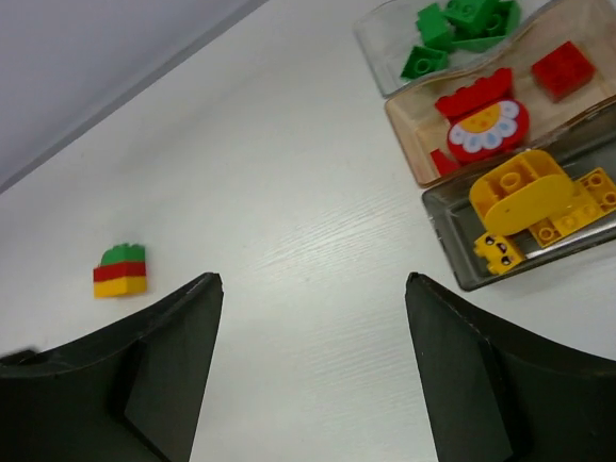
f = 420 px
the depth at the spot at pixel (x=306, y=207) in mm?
It's roughly 437 mm from the lens.
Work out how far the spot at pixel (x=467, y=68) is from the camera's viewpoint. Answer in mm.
325 mm from the camera.
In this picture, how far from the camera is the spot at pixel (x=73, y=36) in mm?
About 508 mm from the camera.
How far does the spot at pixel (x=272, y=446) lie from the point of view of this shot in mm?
Somewhere near 430 mm.
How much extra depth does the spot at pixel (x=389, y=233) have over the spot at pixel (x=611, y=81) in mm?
85 mm more distance.
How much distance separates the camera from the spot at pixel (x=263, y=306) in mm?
About 451 mm from the camera.
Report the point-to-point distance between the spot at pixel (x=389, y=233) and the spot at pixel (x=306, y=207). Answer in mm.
About 94 mm apart.
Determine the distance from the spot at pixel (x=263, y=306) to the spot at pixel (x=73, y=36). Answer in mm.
Looks like 404 mm.
